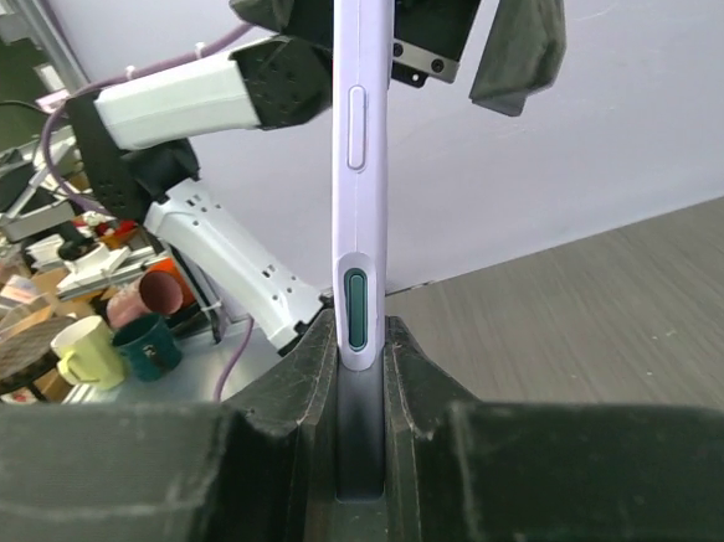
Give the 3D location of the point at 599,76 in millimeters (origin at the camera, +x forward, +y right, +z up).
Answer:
(685, 341, 280)

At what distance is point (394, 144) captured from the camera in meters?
0.743

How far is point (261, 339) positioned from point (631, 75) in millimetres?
692

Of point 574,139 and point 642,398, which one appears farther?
point 574,139

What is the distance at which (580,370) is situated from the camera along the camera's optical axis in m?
0.526

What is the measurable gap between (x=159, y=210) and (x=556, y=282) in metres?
0.510

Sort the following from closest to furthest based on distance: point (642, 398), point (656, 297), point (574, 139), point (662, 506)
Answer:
1. point (662, 506)
2. point (642, 398)
3. point (656, 297)
4. point (574, 139)

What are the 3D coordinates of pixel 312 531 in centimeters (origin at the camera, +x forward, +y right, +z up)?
(7.1, -0.7, -3.8)

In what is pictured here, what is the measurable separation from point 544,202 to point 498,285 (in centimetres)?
17.9

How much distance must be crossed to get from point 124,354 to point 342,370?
0.779 meters

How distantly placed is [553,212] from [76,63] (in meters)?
0.744

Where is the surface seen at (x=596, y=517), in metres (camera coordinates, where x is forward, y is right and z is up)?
(0.029, 0.014, -0.015)

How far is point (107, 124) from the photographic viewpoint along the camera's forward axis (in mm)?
430

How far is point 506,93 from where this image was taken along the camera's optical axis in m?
0.166

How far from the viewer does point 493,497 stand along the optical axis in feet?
0.100

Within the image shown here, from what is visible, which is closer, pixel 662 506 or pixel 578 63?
pixel 662 506

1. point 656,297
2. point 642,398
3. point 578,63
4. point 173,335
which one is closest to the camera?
point 642,398

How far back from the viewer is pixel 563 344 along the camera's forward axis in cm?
56.6

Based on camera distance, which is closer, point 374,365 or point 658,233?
point 374,365

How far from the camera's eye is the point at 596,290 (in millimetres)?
623

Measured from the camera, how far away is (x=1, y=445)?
3.3 centimetres

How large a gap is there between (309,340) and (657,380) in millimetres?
485

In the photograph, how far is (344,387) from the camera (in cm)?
10.7
